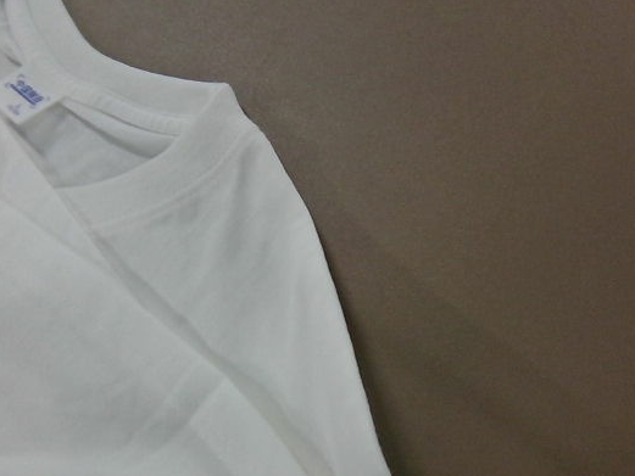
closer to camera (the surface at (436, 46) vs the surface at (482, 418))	the surface at (482, 418)
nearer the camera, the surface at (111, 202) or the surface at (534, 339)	the surface at (534, 339)
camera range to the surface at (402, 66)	24.3 cm
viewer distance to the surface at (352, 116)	24.0 cm
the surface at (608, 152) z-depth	21.3 cm
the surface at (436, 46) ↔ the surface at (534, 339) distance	12.9 cm
